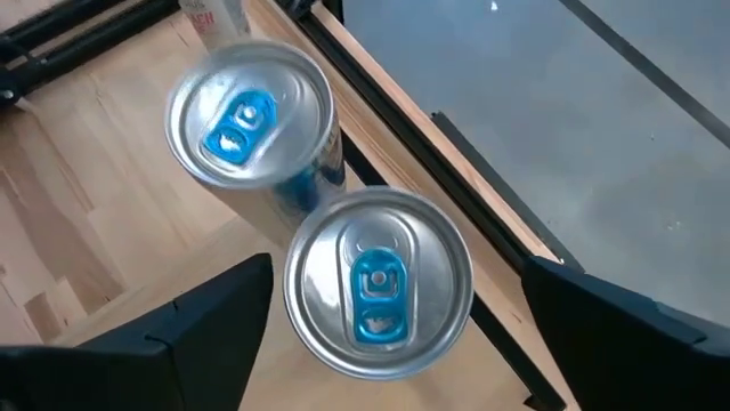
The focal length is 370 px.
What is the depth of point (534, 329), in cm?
36.5
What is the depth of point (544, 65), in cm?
147.0
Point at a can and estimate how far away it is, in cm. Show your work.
Location: (379, 287)
Opposite edges: (355, 375), (401, 190)
Apparent size = sqrt((401 - 355)^2 + (375 - 190)^2) = 191 px
Physical size ≈ 5.1 cm
Distance from the camera = focal length * physical size / apparent size = 370 * 5.1 / 191 = 9.9 cm
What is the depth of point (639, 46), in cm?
151.2
